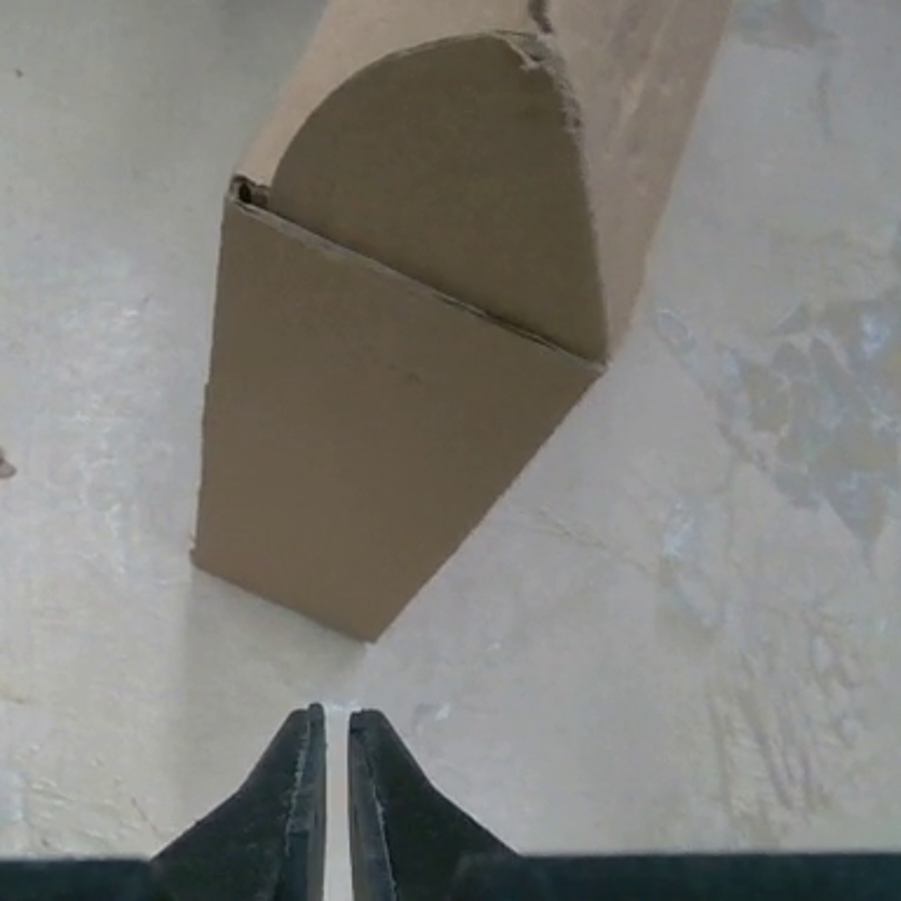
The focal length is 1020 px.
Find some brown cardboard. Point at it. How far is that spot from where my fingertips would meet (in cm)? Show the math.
Where the fingertips would meet: at (339, 708), depth ≈ 14.8 cm
Brown cardboard: at (454, 174), depth ≈ 12.7 cm
Ahead = object depth − fingertip depth = 12.7 − 14.8 = -2.1 cm
Right of the fingertips ≈ 1.5 cm
Down from the fingertips ≈ -7.0 cm
Straight-line distance = √(ahead² + right² + down²) = √((-2.1)² + 1.5² + (-7.0)²) = 7.5 cm
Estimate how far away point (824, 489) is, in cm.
37.4
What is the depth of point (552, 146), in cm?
11.7
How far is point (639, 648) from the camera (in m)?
0.338
